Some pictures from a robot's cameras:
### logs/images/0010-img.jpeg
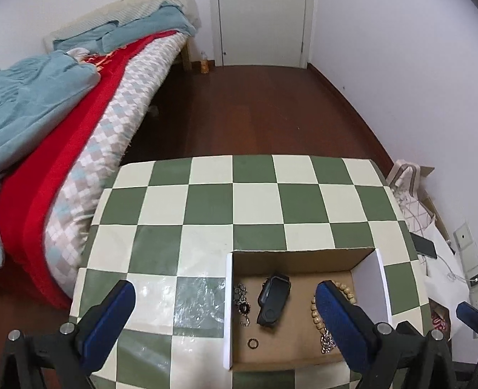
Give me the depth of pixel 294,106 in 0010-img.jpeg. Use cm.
141.3
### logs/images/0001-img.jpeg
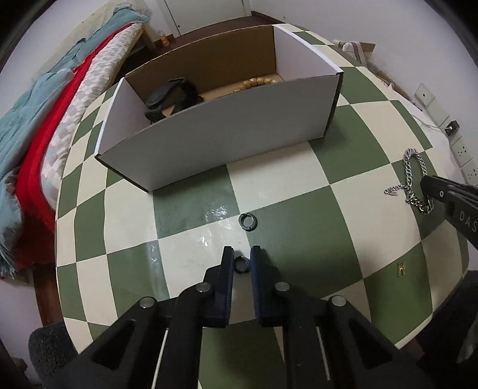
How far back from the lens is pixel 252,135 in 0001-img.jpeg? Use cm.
12.9
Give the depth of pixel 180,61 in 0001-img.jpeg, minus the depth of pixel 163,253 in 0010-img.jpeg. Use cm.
-14.4
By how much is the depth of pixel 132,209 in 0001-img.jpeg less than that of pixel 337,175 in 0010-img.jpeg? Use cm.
22.7
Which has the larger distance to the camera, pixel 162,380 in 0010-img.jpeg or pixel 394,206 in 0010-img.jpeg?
pixel 394,206 in 0010-img.jpeg
